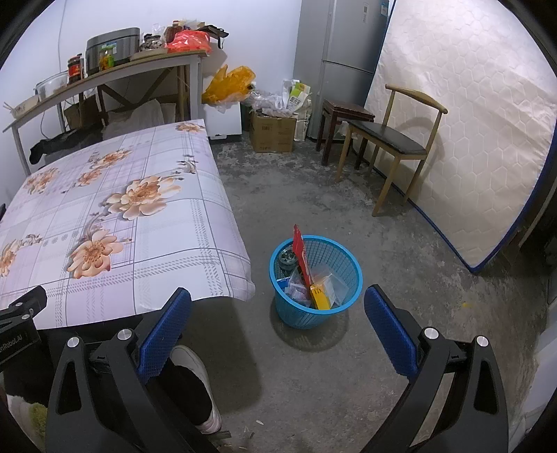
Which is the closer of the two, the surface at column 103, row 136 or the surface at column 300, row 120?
surface at column 103, row 136
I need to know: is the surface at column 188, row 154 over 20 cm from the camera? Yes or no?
Yes.
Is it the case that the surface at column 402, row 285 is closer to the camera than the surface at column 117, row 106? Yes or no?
Yes.
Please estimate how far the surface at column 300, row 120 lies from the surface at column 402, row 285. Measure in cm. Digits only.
146.0
